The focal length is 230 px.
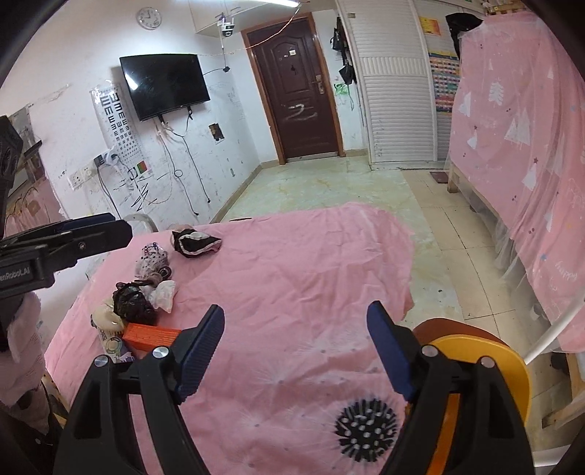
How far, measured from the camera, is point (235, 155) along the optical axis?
93.45 inches

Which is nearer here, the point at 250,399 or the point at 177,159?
the point at 250,399

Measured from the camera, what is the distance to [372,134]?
1990mm

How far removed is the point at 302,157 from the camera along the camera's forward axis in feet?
9.539

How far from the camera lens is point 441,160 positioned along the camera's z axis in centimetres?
194.7

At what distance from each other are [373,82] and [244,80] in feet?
5.367

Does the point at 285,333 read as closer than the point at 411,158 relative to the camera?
Yes

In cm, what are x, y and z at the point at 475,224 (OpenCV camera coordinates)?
(132.0, -17.5, 123.1)

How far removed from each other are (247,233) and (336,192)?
181.5 cm

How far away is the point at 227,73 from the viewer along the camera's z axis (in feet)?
6.801

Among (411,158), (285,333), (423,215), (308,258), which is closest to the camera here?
(285,333)

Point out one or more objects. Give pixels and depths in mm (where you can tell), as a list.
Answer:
- crumpled black plastic bag (132, 303): 205 mm
- white wrapper (165, 294): 233 mm
- round orange plastic bin (512, 369)
- pink cloth-covered table (311, 263): 244 mm

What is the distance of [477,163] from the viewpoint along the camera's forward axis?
3.448 ft

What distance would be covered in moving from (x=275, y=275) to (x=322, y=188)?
1998 millimetres

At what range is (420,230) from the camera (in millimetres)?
1349

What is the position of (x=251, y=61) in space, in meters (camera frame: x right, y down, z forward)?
(-0.535, -2.350, 2.051)

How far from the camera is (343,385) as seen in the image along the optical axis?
0.445 feet

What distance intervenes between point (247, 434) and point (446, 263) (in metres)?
1.340
